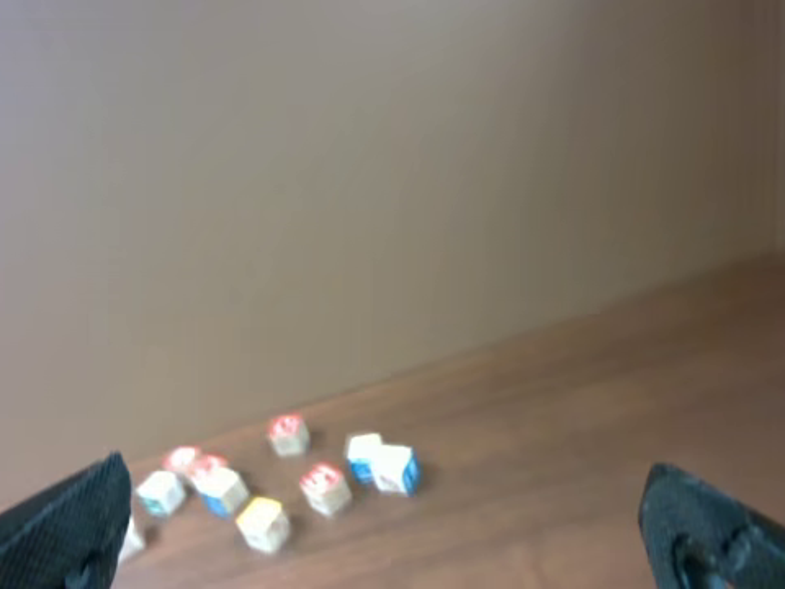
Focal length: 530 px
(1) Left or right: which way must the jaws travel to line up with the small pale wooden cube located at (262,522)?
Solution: Left for the small pale wooden cube located at (262,522).
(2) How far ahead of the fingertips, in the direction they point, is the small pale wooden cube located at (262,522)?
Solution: Approximately 26.3cm.
